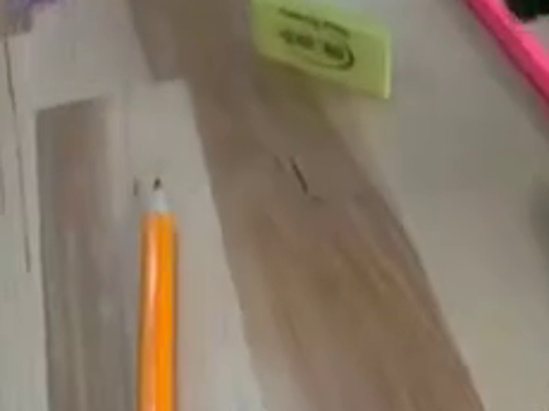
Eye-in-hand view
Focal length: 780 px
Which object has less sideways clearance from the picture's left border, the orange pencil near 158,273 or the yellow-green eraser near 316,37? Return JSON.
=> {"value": "the orange pencil"}
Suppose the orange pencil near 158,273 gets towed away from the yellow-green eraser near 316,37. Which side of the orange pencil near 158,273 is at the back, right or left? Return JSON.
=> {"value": "right"}
